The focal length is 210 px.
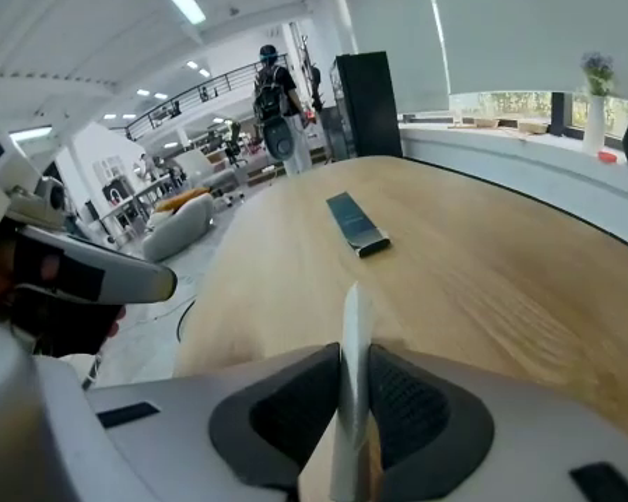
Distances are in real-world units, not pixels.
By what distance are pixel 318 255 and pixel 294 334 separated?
0.12 meters

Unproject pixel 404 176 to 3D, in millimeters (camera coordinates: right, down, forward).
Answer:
(191, -161, 408)

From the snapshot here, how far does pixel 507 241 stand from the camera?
165 millimetres

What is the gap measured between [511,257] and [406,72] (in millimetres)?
2229

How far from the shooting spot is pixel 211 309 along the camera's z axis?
0.25 m

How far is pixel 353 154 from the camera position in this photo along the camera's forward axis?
5.554ft

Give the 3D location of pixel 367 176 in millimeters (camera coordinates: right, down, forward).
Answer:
(125, -181, 483)

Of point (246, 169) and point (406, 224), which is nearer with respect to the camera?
point (406, 224)

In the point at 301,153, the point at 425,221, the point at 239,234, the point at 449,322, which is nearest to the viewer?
the point at 449,322

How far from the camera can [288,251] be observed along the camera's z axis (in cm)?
30.6

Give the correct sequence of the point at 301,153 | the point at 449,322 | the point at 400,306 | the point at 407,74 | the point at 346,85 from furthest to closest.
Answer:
the point at 301,153, the point at 407,74, the point at 346,85, the point at 400,306, the point at 449,322

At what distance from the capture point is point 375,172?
492 millimetres

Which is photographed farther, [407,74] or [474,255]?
[407,74]

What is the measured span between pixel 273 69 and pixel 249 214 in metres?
2.13

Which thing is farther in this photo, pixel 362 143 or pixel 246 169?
pixel 246 169

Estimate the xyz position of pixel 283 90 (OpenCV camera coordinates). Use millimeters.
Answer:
(-371, -1603, 1838)

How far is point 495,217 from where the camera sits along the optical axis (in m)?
0.20

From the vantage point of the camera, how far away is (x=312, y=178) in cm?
64.1

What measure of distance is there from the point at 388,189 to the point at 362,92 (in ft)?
4.58

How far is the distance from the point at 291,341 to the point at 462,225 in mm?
227

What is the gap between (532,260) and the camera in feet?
0.44

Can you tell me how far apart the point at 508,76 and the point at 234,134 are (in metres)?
5.22

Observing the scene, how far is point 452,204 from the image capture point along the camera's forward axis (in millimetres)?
257
